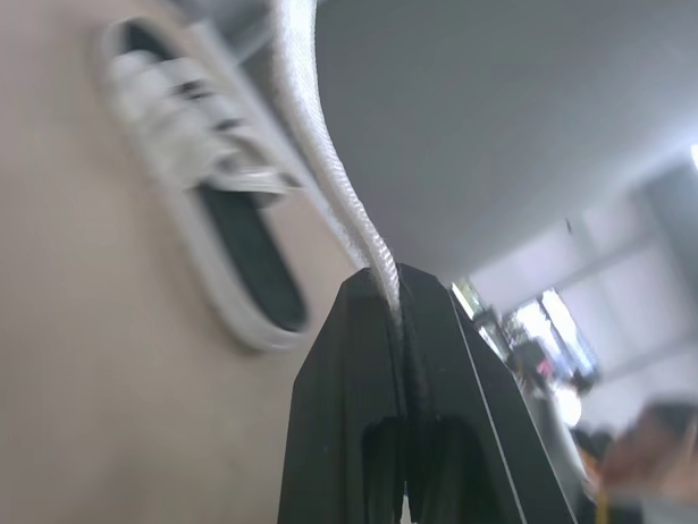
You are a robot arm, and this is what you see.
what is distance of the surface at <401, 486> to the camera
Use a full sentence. Seen from the camera, the surface at <401, 486> lies at a depth of 2.5 in.
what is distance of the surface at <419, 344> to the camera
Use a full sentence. Seen from the camera, the surface at <419, 344> lies at a depth of 2.6 in.
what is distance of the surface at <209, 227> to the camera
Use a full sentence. Seen from the camera, the surface at <209, 227> lies at a depth of 10.0 in.
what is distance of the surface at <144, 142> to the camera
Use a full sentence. Seen from the camera, the surface at <144, 142> lies at a depth of 10.5 in.
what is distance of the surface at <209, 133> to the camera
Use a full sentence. Seen from the camera, the surface at <209, 133> lies at a depth of 10.4 in.
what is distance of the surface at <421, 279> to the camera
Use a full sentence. Seen from the camera, the surface at <421, 279> lies at a depth of 3.0 in.
